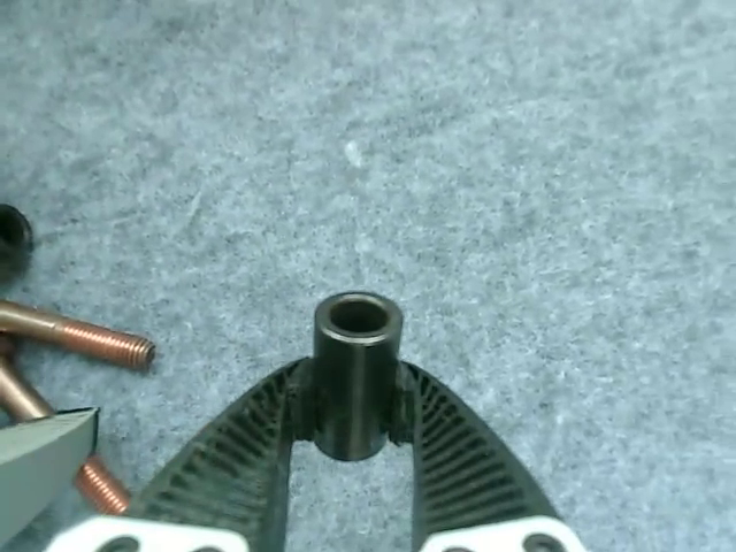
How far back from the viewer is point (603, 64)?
0.551ft

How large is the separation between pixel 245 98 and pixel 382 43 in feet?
0.16

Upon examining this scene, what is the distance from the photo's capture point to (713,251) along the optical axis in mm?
158

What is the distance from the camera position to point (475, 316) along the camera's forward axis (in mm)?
161

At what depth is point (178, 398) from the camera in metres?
0.17

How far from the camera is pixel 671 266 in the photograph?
159 mm

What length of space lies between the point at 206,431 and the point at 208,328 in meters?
0.08

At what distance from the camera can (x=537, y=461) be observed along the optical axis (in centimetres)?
15.5

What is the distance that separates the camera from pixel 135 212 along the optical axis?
0.17m

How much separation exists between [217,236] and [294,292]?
3.2 centimetres

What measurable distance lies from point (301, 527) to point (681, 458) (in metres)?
0.11

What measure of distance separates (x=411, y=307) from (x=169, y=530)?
0.335ft

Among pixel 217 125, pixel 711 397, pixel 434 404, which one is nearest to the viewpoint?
pixel 434 404

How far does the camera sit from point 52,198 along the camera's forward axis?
17.6 cm

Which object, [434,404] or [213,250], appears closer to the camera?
[434,404]

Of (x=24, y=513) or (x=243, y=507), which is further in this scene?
(x=24, y=513)

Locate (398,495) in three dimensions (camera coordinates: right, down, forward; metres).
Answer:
(0.005, 0.066, 0.156)

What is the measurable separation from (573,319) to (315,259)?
8.2 centimetres

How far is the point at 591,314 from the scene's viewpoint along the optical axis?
0.16 meters

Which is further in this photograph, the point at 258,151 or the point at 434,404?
the point at 258,151

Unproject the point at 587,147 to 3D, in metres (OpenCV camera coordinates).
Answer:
(0.065, -0.041, 0.165)

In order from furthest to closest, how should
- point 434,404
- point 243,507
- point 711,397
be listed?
point 711,397
point 434,404
point 243,507

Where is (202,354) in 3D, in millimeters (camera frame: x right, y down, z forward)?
(-57, 25, 166)
